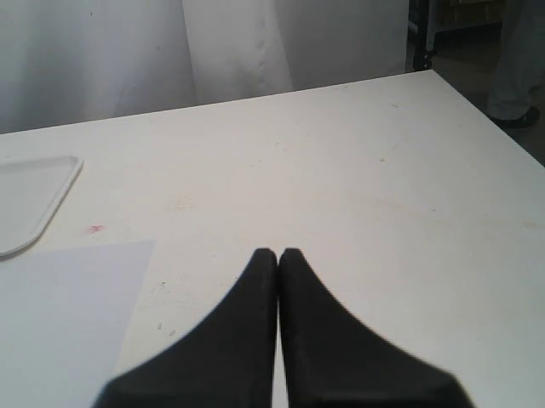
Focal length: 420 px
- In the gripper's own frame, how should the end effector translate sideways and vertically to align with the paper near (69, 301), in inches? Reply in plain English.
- To center the paper near (69, 301) on the tool axis, the gripper moves 6.7 in to the left and 5.6 in down.
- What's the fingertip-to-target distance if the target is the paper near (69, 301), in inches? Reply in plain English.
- The Euclidean distance from the gripper fingertips to the paper near (69, 301) is 11.8 in.
